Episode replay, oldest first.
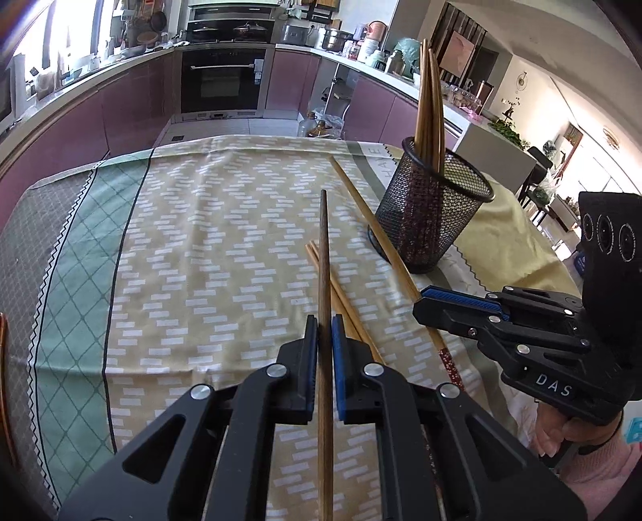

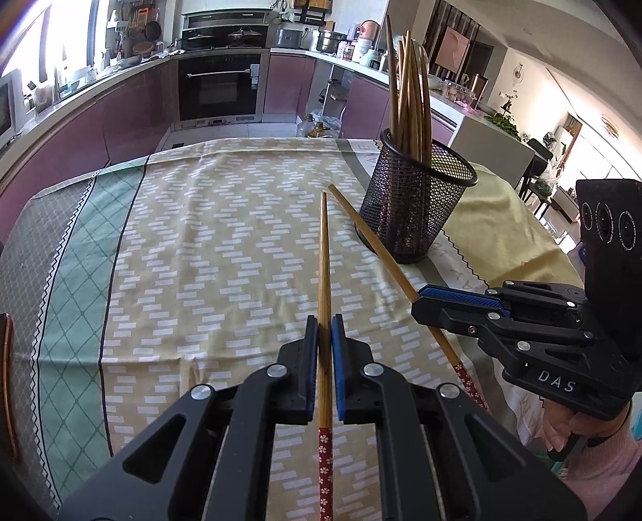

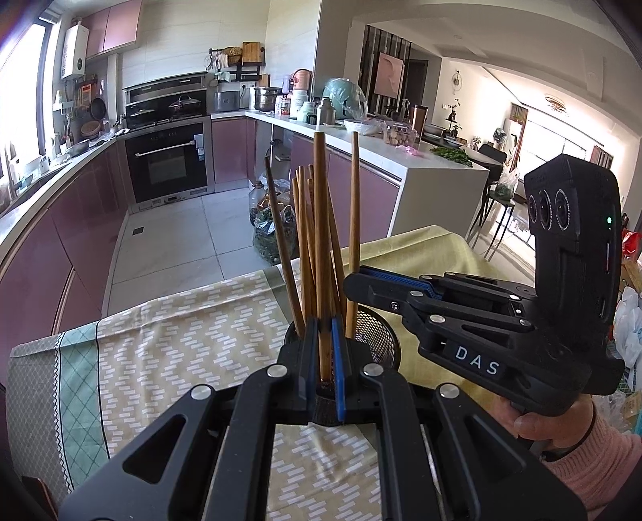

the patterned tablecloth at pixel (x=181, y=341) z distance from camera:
25.3 cm
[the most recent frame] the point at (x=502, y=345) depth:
7.8 cm
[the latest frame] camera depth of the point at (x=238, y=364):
24.2 cm
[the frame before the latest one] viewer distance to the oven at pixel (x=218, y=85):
166.6 cm
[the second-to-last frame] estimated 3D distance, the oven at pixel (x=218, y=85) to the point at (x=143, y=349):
237.9 cm
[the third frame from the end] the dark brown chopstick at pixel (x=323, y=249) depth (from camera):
16.1 cm
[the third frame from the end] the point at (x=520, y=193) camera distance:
181.5 cm
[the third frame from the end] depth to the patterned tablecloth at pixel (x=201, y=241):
18.3 cm
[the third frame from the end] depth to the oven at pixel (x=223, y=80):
163.9 cm
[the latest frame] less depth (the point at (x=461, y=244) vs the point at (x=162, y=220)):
the point at (x=461, y=244)
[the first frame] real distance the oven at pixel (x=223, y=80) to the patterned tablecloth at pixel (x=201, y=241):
228.6 cm
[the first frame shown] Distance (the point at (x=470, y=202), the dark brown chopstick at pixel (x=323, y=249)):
11.2 cm
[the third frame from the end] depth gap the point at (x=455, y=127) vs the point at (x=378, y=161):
27.9 cm
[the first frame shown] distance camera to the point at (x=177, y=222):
18.9 cm
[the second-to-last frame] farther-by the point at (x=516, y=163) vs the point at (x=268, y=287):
59.0 cm
